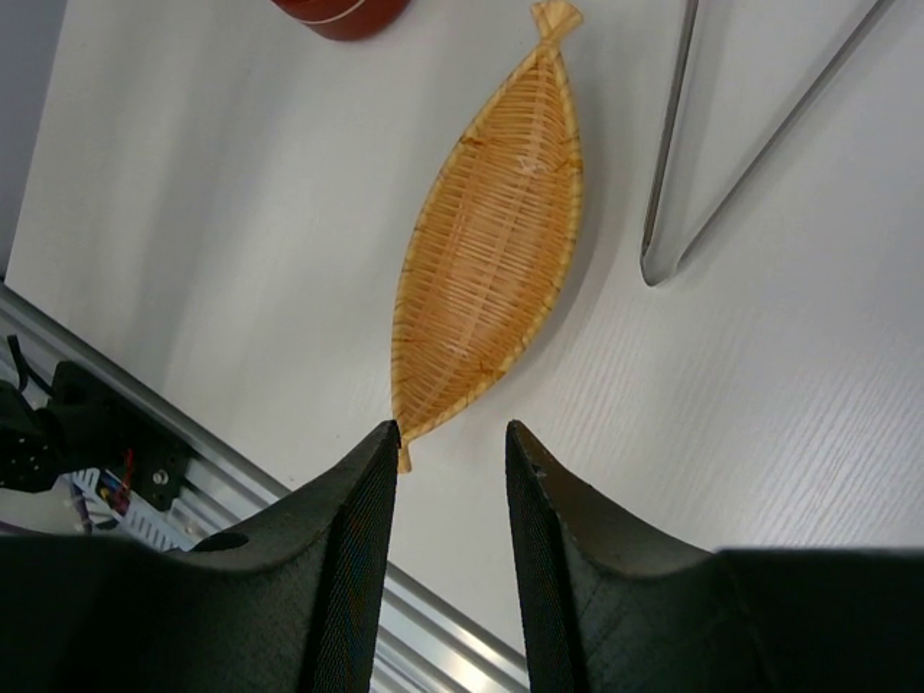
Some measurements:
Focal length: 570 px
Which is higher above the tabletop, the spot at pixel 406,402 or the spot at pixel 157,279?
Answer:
The spot at pixel 406,402 is higher.
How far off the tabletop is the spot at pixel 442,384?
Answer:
It's 2.0 cm up.
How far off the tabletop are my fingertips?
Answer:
The tips are 22.5 cm up.
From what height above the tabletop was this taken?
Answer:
The camera is at 35.8 cm.
